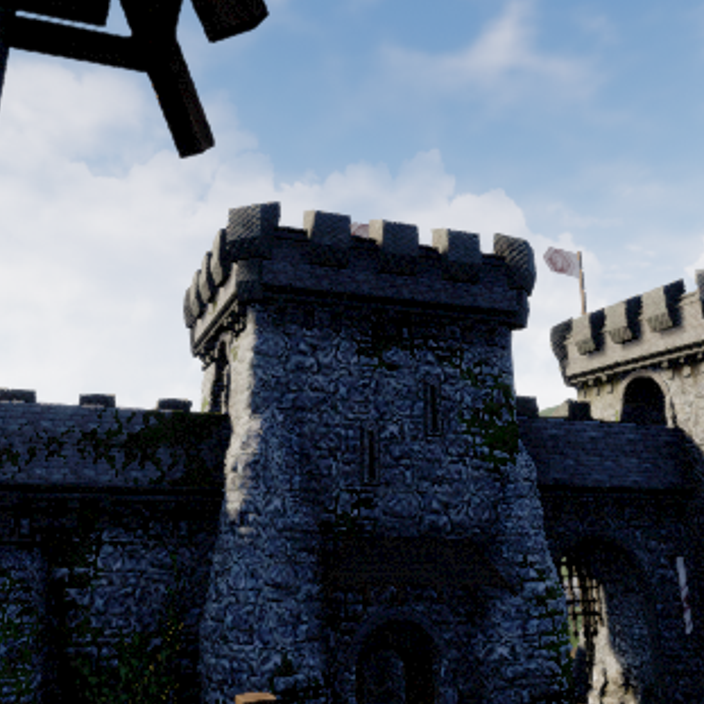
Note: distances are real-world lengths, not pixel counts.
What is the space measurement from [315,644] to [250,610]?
2.41 meters

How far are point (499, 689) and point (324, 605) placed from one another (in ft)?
19.8

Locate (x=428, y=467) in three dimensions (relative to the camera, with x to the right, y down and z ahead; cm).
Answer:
(246, 372, 2517)

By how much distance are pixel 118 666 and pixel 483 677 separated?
1133 cm

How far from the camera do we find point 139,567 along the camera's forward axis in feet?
79.3

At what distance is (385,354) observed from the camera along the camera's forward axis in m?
25.4

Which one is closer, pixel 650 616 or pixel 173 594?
pixel 173 594

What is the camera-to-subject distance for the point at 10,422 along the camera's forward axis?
75.6 ft

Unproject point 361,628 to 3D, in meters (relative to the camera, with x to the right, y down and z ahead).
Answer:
(0.15, 8.24, 23.26)

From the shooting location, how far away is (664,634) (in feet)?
102

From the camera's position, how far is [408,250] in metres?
25.4

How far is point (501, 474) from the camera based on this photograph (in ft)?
85.7

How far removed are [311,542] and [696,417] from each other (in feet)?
61.4

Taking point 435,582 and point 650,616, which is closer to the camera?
point 435,582

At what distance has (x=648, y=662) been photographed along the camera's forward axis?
31117mm

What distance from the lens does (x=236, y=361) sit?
25755 mm

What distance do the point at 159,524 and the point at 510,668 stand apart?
39.3 feet

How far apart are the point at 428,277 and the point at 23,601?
16.6 metres

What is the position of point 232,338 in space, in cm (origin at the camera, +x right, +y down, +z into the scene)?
(-451, -60, 2652)

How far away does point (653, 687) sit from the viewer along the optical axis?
30.6 m
